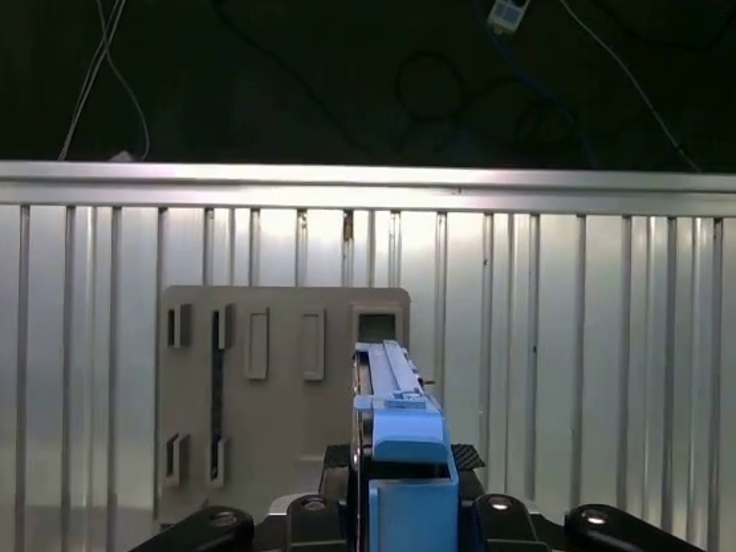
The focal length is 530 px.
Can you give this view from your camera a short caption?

A blue and black gripper hovers over a ribbed metal surface with a flat grey plastic piece on it.

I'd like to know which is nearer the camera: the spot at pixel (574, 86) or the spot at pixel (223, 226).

spot at pixel (223, 226)

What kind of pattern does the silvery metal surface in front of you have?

Parallel ridges and grooves

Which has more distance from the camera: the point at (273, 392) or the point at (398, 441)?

point at (273, 392)

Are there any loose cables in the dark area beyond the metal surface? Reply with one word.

Yes

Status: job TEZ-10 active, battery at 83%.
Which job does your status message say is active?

The active job is TEZ-10.

